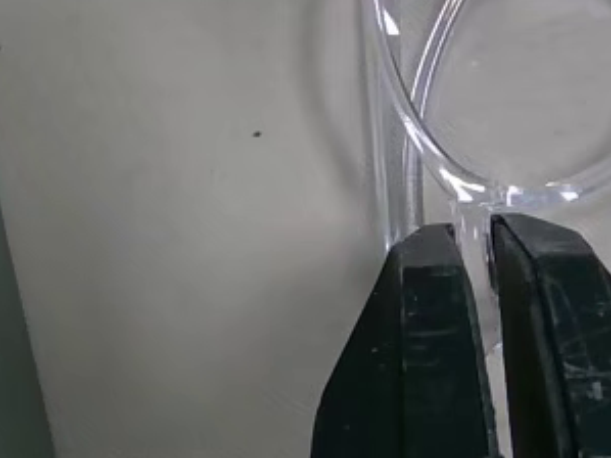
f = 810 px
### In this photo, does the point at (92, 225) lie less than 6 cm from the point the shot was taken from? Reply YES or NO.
NO.

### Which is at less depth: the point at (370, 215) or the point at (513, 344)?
The point at (513, 344).

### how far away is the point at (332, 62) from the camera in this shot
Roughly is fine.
14 cm.

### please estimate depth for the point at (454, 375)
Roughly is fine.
7 cm.

